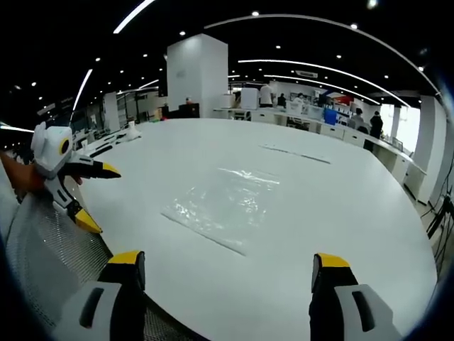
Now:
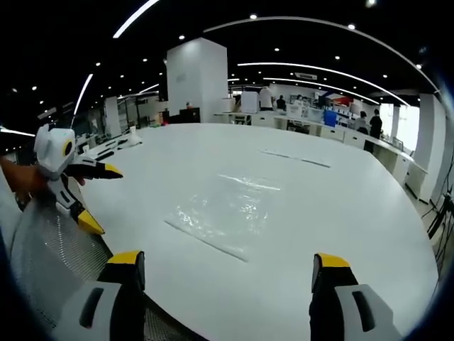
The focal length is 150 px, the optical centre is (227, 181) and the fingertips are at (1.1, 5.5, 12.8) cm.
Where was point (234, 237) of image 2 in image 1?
[233, 230]
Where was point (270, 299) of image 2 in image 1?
[269, 296]
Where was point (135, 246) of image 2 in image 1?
[133, 241]
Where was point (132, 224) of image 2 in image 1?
[129, 218]
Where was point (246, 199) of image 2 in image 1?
[245, 192]
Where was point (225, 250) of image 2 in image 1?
[224, 243]
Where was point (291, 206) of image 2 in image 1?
[291, 200]
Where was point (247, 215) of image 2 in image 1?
[246, 209]
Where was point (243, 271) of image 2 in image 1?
[242, 266]
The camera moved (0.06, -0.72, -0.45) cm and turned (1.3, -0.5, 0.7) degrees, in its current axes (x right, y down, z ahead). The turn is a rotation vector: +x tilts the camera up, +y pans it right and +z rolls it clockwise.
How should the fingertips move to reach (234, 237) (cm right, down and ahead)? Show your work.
In image 1: (233, 230)
Lens distortion: small
Corrected for the turn = (233, 230) rotated by (-1.3, 0.5, -0.7) degrees = (235, 234)
Disparity in y = 234 − 237 = -3 px, too small to triangulate
Depth by eye ≈ 23.1 cm
Right of the camera ≈ 1.1 cm
Down from the camera ≈ 9.0 cm
Offset = (right, down, depth) − fingertips = (1.1, 9.0, 23.1) − (1.1, 5.5, 12.8) = (0.0, 3.5, 10.3) cm
Would closing now pinch that exact spot? no
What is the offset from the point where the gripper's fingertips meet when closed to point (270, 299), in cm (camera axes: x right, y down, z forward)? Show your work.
In image 1: (269, 296)
Lens distortion: too large to triangulate
Depth by eye ≈ 13.7 cm
Right of the camera ≈ 5.3 cm
Down from the camera ≈ 14.5 cm
Offset = (right, down, depth) − fingertips = (5.3, 14.5, 13.7) − (1.1, 5.5, 12.8) = (4.2, 9.0, 0.9) cm
Would closing now pinch that exact spot? no
